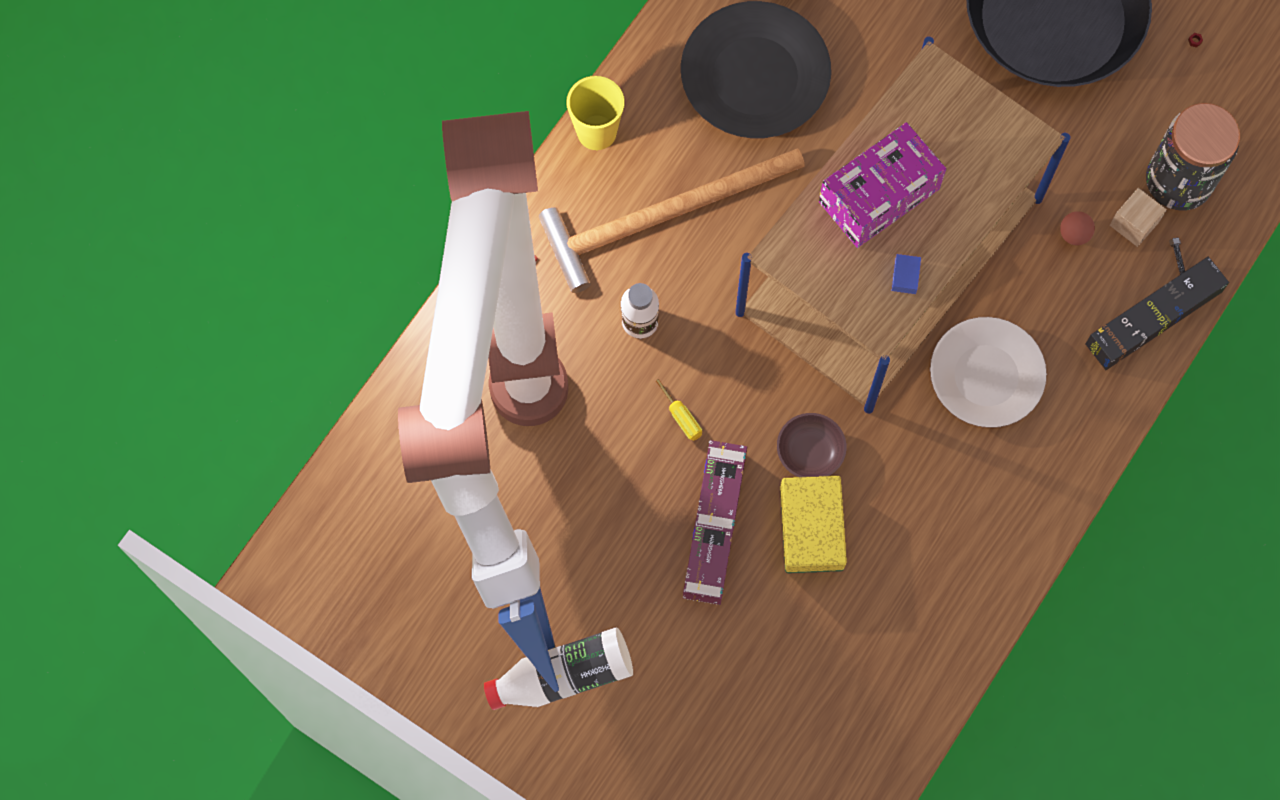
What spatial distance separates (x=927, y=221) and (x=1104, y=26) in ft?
1.575

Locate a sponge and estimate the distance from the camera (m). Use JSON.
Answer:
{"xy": [813, 524], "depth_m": 2.674}

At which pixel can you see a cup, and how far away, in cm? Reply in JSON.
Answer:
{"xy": [595, 111], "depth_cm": 286.2}

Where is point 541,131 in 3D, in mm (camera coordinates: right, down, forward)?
(-169, -462, 3827)

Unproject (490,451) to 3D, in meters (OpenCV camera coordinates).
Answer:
(-0.184, 0.064, 2.743)

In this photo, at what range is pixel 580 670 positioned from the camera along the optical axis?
2266 millimetres

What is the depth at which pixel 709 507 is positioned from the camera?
268.2cm

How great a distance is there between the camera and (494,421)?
2.755 metres

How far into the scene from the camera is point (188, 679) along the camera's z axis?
354.8cm

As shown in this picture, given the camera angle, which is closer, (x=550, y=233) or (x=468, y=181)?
(x=468, y=181)

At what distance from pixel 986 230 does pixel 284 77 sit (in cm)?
164.8

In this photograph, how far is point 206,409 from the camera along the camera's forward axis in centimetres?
368.1

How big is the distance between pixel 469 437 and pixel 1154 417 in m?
1.023

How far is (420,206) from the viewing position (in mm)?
3787

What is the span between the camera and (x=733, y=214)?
283.5cm

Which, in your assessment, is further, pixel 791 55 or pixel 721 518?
pixel 791 55

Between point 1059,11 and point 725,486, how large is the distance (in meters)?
0.791

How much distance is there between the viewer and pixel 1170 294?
276.1cm

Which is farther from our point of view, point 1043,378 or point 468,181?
point 1043,378
